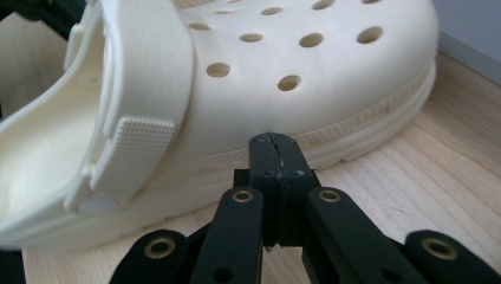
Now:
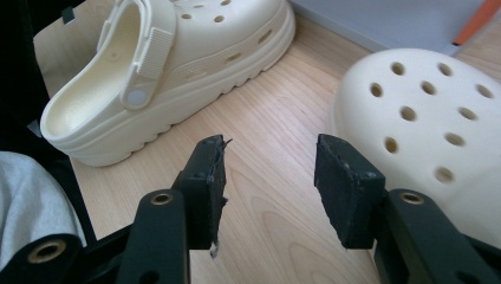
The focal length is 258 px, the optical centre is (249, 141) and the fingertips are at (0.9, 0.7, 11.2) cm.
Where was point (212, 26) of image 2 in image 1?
[271, 99]
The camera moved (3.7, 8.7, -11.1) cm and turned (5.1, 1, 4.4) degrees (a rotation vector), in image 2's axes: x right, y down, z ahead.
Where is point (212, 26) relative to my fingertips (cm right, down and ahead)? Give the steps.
In image 1: (271, 99)
Lens distortion: small
With the camera's turn undone = (271, 99) rotated by (-5.1, -1, -4.4) degrees = (264, 121)
Disparity in y = 121 - 26 = 95 px
Pixels from centre = 121 - 141 = -20 px
Depth = (focal length · move down - pixels from centre · move ahead) / disparity = (258 · 8.7 - (-20) · (-11.1)) / 95 = (2244.6 - 222) / 95 = 2022.6 / 95 = 21.3 cm
Right of the camera = (x - centre x) · depth / focal length = (212 - 249) · 21.3 / 258 = -3.1 cm
Down from the camera = (y - centre y) · depth / focal length = (26 - 141) · 21.3 / 258 = -9.5 cm
From the fingertips = (right, down, depth) - fingertips = (-3.1, -9.5, 21.3) - (0.9, 0.7, 11.2) = (-4.0, -10.2, 10.1) cm
Would closing now pinch that exact spot? no
